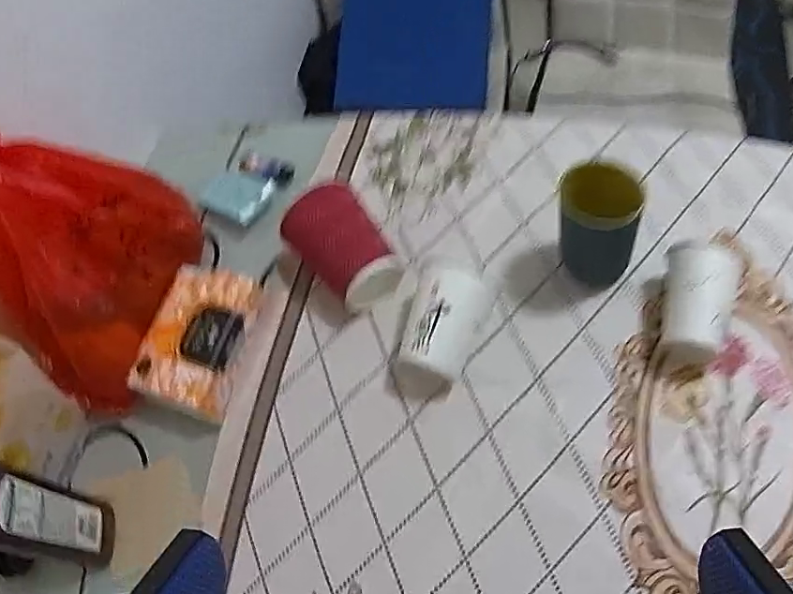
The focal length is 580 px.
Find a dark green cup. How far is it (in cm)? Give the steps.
Position in the image: (600, 234)
Edges: (559, 218), (638, 231)
Span in pixels = √((638 - 559)² + (231 - 218)²) = 80 px
True span ≈ 6.4 cm
Distance from the camera = focal length · true span / span in pixels = 580 · 6.4 / 80 = 46.4 cm
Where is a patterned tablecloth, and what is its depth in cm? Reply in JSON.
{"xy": [476, 534], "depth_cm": 44.6}
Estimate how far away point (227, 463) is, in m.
0.496
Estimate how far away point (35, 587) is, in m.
0.468
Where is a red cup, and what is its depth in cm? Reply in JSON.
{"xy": [337, 245], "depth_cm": 49.6}
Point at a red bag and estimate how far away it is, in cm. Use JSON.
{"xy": [64, 253], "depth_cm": 44.2}
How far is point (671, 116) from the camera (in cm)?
98.6
